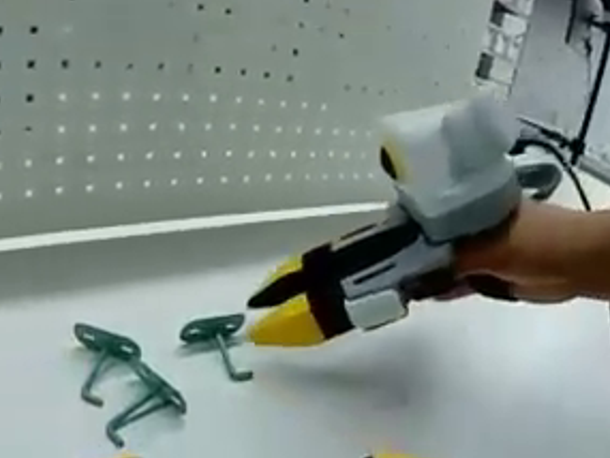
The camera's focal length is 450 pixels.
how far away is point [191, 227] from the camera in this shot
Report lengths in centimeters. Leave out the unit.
42.2
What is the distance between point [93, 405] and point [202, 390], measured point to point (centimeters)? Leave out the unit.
6.5
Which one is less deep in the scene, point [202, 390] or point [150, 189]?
point [202, 390]
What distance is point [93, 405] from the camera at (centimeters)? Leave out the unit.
21.5
